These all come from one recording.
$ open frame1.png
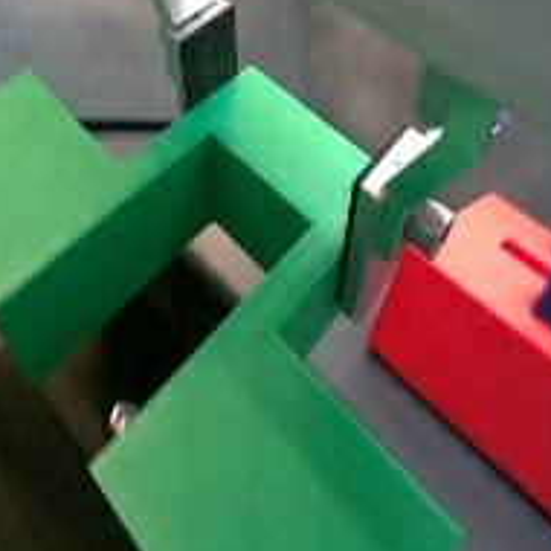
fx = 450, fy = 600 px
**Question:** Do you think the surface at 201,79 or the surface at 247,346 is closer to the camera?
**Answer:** The surface at 247,346.

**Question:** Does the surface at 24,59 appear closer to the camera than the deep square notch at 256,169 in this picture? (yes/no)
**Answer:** No.

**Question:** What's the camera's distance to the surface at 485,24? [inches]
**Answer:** 2.5 in.

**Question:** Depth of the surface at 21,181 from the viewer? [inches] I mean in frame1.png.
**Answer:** 5.0 in.

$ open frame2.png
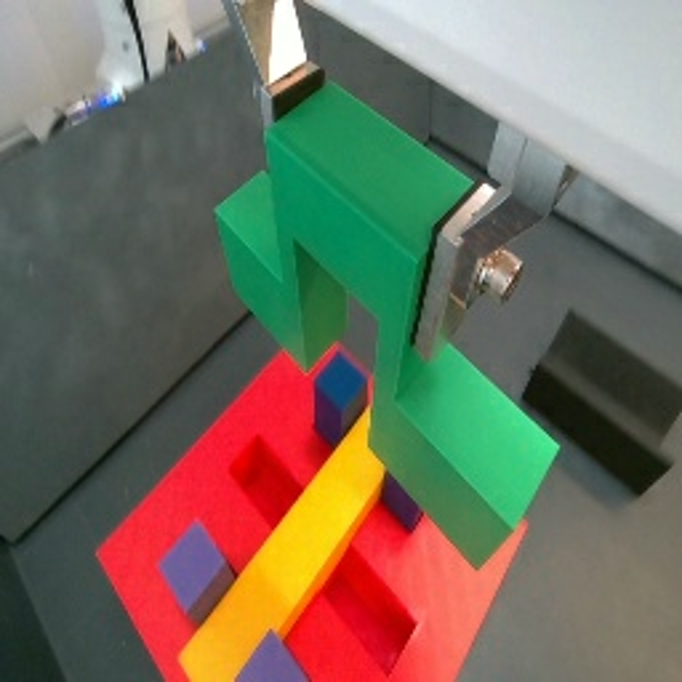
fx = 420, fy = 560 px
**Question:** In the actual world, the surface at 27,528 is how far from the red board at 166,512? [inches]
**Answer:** 5.8 in.

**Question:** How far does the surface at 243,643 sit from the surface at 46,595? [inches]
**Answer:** 8.0 in.

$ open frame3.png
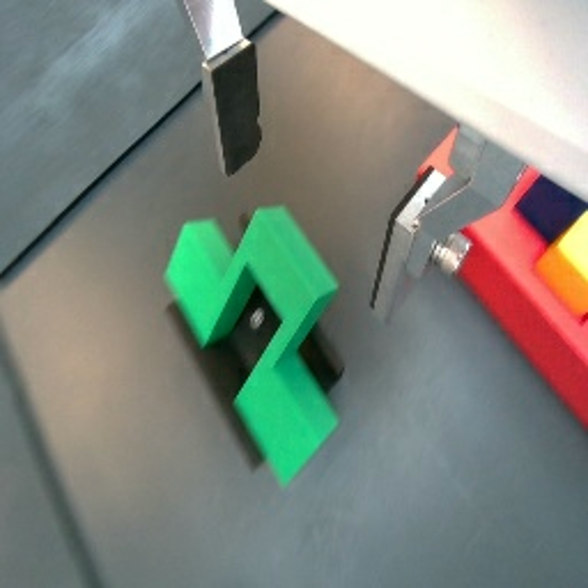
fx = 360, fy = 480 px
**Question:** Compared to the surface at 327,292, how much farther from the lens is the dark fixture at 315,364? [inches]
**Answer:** 2.2 in.

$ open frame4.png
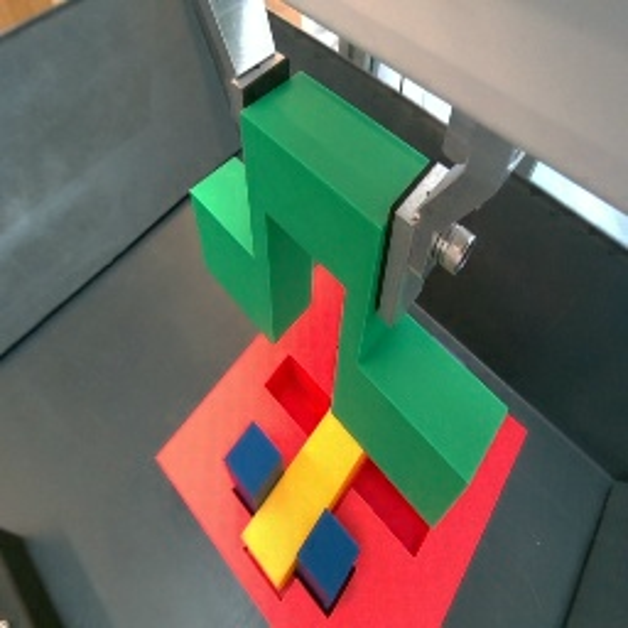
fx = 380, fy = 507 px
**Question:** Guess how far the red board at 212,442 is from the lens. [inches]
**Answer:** 12.9 in.

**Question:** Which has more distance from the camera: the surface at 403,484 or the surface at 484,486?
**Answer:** The surface at 484,486.

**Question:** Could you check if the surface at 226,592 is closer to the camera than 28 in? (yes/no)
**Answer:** Yes.

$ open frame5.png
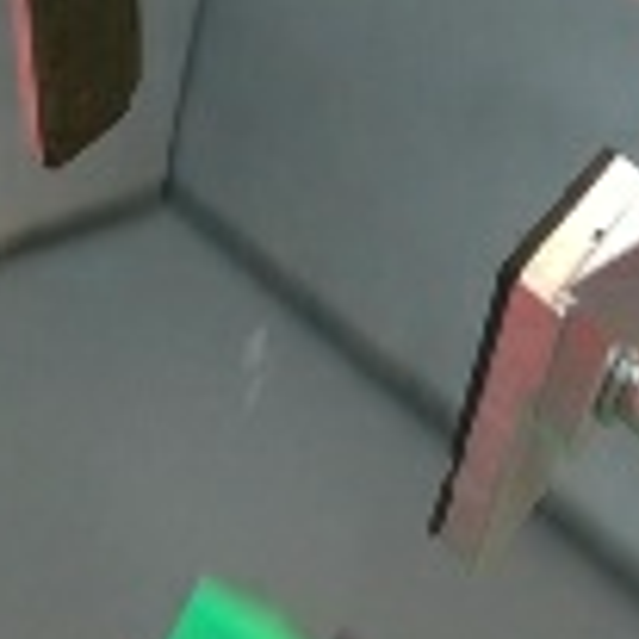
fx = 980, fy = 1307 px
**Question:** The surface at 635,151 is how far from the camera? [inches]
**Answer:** 17.8 in.

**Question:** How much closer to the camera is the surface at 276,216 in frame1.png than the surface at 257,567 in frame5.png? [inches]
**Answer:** 8.9 in.

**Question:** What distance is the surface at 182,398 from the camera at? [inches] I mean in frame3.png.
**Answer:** 12.2 in.

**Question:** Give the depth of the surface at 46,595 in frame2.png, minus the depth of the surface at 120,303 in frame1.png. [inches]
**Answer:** 7.8 in.

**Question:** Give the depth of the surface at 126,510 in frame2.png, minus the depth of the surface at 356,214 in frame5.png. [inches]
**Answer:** -5.1 in.

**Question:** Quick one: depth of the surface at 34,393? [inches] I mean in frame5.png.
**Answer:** 16.3 in.

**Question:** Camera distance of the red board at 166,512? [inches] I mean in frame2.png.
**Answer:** 12.5 in.

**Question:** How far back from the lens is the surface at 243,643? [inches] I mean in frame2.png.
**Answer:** 9.9 in.

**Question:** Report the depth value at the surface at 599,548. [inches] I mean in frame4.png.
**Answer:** 13.2 in.

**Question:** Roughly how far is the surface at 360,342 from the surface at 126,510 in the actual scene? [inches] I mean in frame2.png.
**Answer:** 10.3 in.

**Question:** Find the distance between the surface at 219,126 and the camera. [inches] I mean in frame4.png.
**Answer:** 21.1 in.

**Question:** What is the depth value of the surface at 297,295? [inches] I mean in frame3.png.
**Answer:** 8.9 in.

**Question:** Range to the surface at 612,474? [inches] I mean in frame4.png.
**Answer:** 14.5 in.

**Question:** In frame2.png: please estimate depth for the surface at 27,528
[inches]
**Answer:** 14.2 in.

